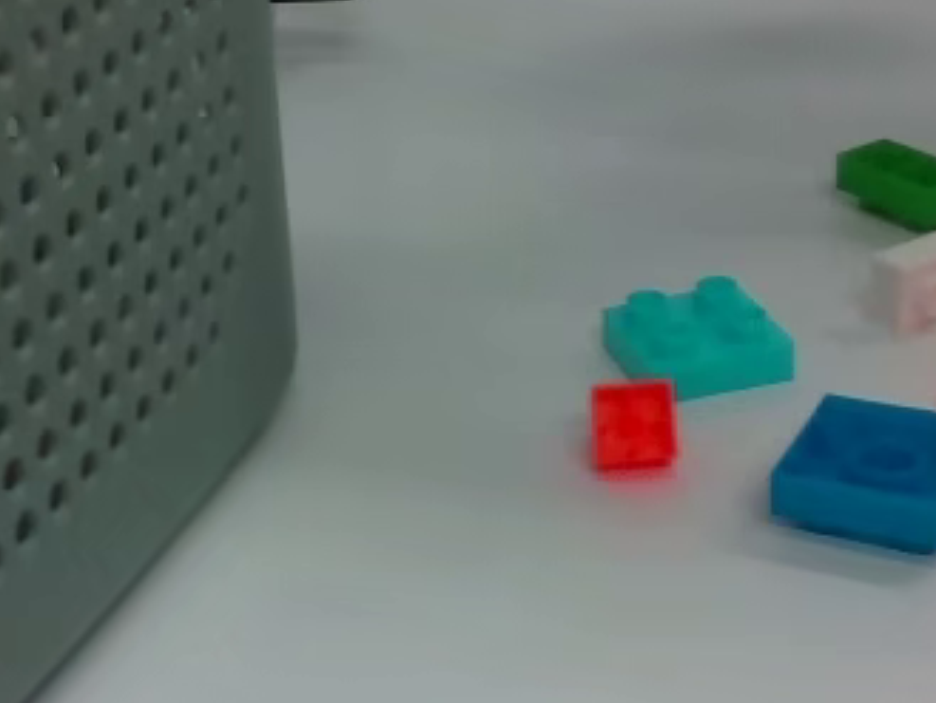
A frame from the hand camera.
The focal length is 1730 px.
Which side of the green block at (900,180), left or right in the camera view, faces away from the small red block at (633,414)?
Right

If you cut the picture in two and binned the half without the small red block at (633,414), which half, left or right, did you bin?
Left

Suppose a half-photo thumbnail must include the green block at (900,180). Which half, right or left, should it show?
Right

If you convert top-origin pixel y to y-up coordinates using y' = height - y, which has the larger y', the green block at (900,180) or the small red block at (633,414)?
The green block

